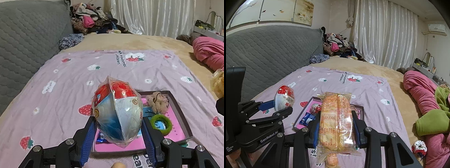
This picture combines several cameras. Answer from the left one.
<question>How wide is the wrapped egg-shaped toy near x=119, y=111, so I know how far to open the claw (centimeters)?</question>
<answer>Approximately 5.2 cm</answer>
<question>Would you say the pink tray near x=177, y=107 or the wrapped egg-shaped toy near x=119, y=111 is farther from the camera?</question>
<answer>The pink tray</answer>
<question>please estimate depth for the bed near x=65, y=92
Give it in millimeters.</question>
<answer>Approximately 475 mm</answer>
